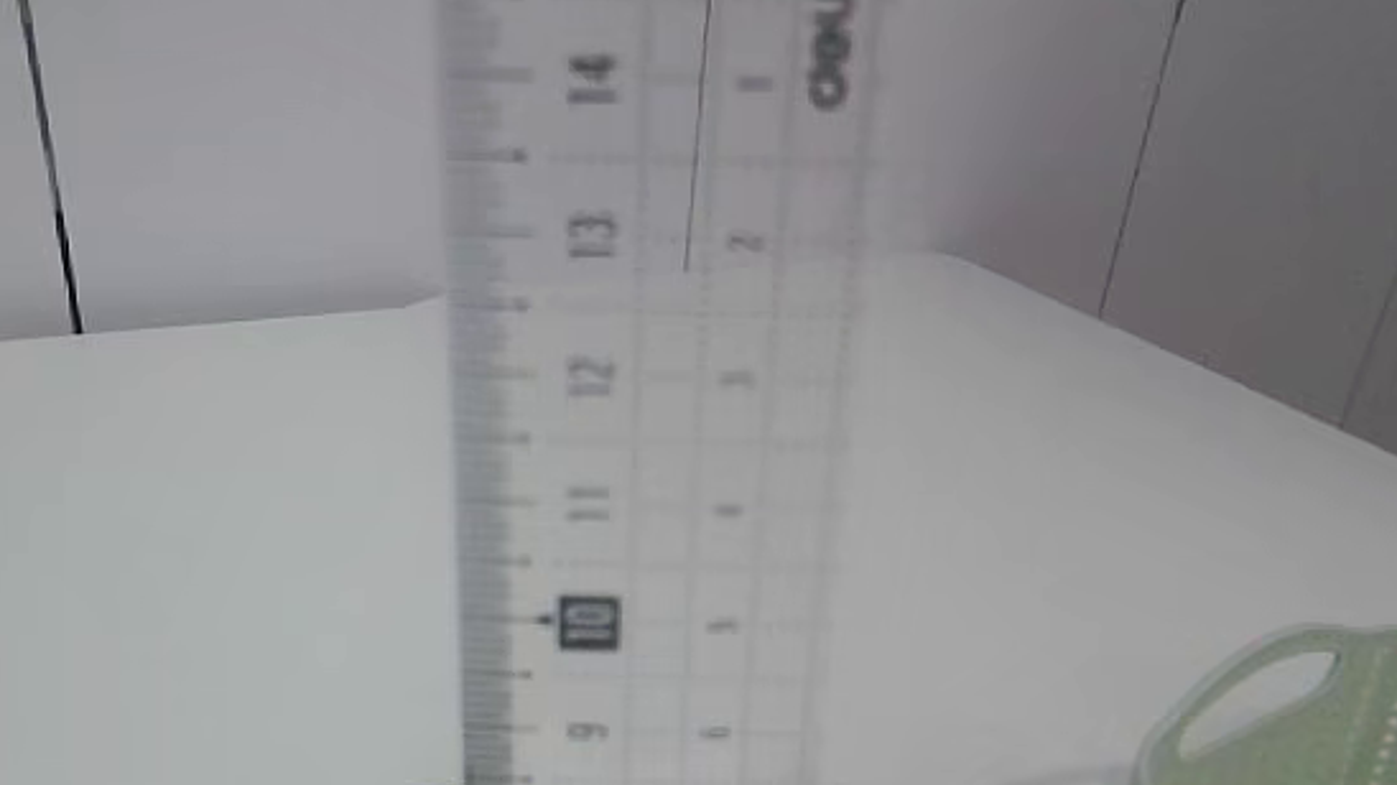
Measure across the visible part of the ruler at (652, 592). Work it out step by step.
Actual span ≈ 3.0 cm
Endpoints: (462, 592), (822, 592)
Apparent span = 822 - 462 = 360 px
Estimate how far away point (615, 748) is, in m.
0.11
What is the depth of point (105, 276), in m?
0.75
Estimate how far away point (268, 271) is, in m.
0.78
